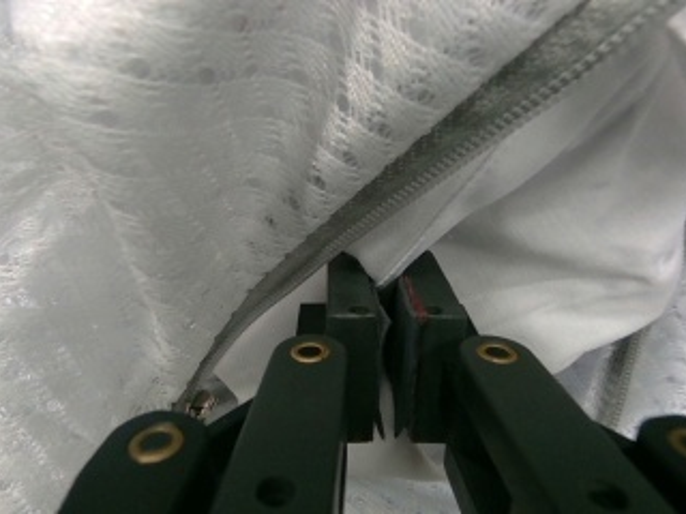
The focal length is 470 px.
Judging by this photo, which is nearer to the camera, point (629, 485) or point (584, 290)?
point (629, 485)

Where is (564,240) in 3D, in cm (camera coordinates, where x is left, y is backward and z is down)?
(-4.9, -10.3, -0.4)

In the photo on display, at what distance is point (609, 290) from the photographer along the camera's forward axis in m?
0.11

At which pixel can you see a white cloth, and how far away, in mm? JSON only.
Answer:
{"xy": [562, 247], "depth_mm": 104}

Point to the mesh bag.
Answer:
(91, 215)

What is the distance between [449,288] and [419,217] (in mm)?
16

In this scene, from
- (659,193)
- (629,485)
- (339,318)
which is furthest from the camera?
(659,193)

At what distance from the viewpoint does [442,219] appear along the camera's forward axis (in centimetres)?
9.2

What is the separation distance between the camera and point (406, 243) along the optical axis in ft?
0.30

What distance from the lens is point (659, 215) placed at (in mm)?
104

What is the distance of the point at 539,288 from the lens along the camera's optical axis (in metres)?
0.11

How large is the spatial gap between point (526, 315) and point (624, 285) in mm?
23

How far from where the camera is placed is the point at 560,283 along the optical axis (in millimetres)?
107

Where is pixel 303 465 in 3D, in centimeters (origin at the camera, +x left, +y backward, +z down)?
(0.4, -4.9, 2.2)

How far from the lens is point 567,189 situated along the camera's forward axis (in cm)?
10.3

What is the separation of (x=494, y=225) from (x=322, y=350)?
5.5cm

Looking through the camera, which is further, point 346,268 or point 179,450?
point 346,268

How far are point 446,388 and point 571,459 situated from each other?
2.7 centimetres

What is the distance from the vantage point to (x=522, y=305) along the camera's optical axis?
106 mm
